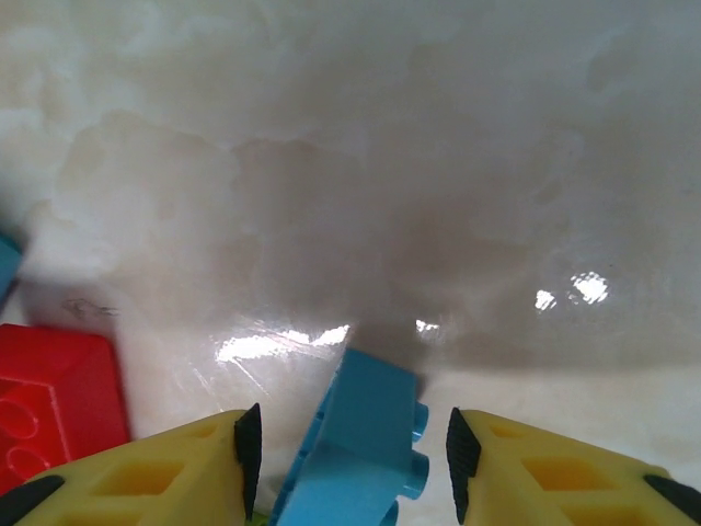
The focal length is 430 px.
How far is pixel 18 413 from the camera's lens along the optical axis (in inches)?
4.24

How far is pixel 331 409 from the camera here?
0.301ft

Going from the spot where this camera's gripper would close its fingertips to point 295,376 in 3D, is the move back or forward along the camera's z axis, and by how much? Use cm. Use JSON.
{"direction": "forward", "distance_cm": 2.2}

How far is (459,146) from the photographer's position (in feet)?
0.285

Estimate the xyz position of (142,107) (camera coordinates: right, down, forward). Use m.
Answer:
(-0.046, -0.035, 0.094)

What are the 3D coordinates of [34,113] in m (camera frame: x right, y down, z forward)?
(-0.073, -0.036, 0.098)

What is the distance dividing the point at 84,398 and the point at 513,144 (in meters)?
0.118

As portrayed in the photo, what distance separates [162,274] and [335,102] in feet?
0.202

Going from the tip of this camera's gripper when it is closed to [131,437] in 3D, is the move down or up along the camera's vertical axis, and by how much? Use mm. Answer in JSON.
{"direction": "down", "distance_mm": 18}

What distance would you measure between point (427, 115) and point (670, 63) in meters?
0.043

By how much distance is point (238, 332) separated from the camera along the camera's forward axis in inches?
4.46

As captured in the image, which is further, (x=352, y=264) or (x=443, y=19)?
(x=352, y=264)

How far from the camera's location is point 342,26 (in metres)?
0.082

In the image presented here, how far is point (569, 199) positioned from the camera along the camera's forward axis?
88mm

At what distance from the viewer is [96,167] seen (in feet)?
0.331

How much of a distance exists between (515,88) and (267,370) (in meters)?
0.089

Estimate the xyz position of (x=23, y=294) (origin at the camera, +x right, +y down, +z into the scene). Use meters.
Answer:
(-0.092, 0.007, 0.120)

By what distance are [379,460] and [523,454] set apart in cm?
2.8

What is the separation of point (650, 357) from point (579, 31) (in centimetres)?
7.2

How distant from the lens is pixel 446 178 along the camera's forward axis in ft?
0.294

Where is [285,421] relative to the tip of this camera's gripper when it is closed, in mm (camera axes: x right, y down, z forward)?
(-19, 8, 29)

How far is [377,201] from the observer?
3.69 inches

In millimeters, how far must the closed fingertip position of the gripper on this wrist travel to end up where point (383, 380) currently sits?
15

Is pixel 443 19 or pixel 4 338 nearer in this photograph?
pixel 443 19

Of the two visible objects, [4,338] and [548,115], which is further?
[4,338]
